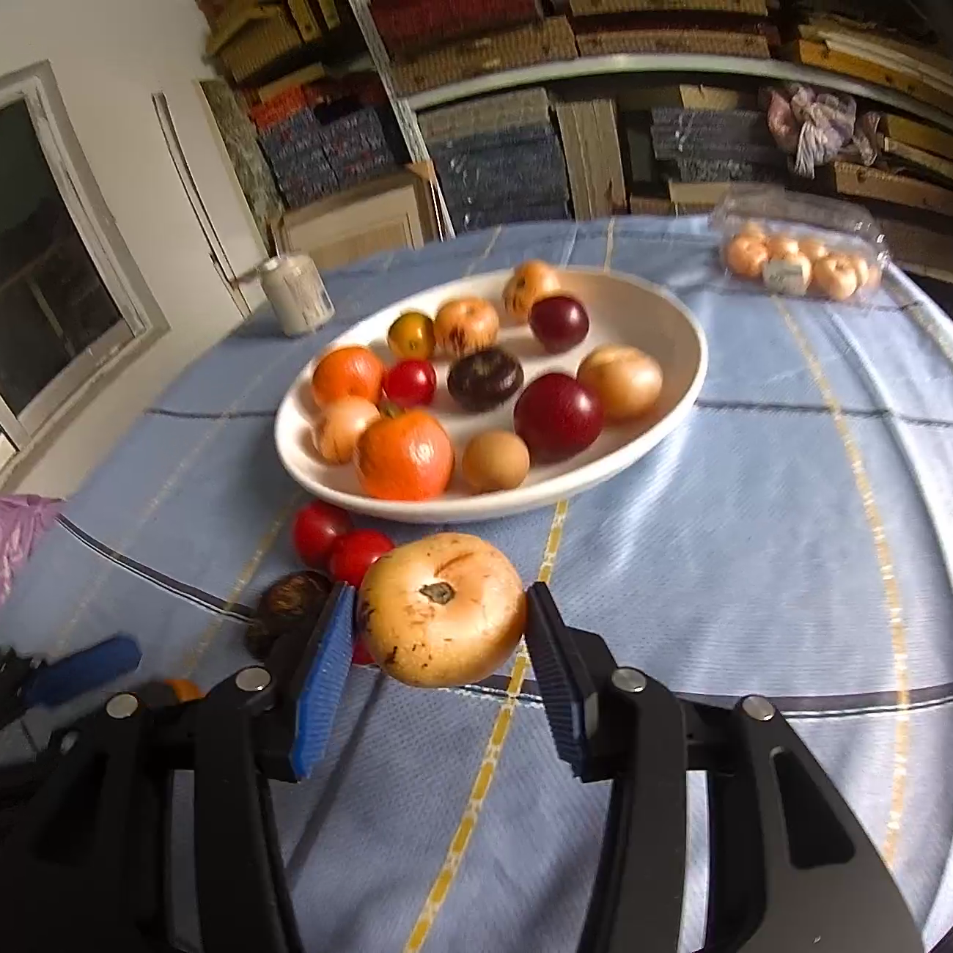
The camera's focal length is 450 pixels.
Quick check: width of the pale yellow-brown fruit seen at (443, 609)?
4.3 cm
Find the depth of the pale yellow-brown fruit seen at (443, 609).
10.8 cm
